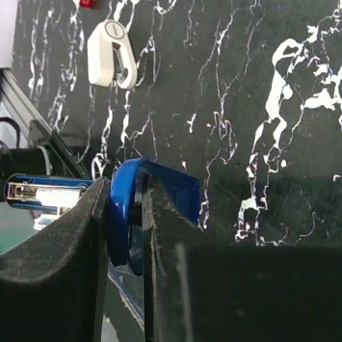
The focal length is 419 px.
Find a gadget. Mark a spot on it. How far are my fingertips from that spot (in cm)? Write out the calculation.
Where the fingertips would meet: pixel (124, 186), depth ≈ 14.9 cm
Gadget: pixel (112, 55), depth ≈ 38.7 cm
Forward = object depth − fingertip depth = 38.7 − 14.9 = 23.8 cm
Right of the fingertips ≈ -2.4 cm
Down from the fingertips ≈ -9.3 cm
Total distance = √(forward² + right² + down²) = √(23.8² + (-2.4)² + (-9.3)²) = 25.7 cm
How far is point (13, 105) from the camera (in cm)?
74.5
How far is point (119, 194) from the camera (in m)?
0.131
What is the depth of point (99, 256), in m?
0.104
